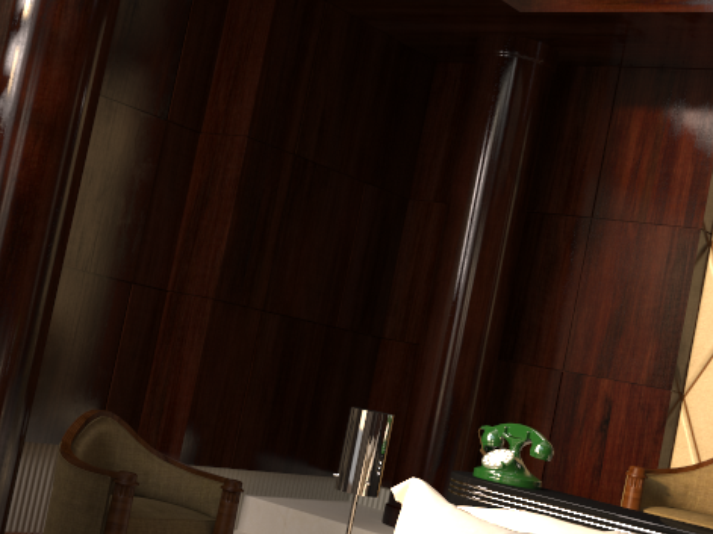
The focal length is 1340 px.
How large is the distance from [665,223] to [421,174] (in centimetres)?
116

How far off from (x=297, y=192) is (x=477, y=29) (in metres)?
0.93

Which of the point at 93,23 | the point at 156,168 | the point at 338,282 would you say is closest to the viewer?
the point at 93,23

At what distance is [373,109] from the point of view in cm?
550

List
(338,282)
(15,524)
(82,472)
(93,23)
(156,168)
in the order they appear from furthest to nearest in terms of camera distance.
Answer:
1. (338,282)
2. (156,168)
3. (15,524)
4. (82,472)
5. (93,23)

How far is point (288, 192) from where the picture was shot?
515cm

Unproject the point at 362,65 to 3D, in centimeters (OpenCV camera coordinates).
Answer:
(3, -81, 541)

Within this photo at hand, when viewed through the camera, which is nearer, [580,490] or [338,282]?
[580,490]

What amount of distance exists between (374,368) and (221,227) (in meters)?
1.12

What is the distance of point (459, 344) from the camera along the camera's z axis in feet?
16.6

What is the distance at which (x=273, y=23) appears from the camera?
498 cm

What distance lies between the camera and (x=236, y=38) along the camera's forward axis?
5.06 meters

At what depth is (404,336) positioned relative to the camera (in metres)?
5.64

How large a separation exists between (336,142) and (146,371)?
3.85 feet

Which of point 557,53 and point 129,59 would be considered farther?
point 557,53

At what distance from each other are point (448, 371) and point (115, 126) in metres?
1.52

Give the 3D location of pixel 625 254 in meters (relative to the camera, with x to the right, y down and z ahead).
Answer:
(1.03, -0.05, 5.10)

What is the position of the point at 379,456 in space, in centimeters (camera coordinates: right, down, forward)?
(5, 40, 286)

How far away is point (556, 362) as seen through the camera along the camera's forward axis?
5.20 meters

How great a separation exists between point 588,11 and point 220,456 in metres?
2.10

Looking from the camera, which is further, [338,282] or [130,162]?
[338,282]

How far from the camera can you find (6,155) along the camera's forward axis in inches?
132

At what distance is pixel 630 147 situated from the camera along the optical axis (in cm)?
518
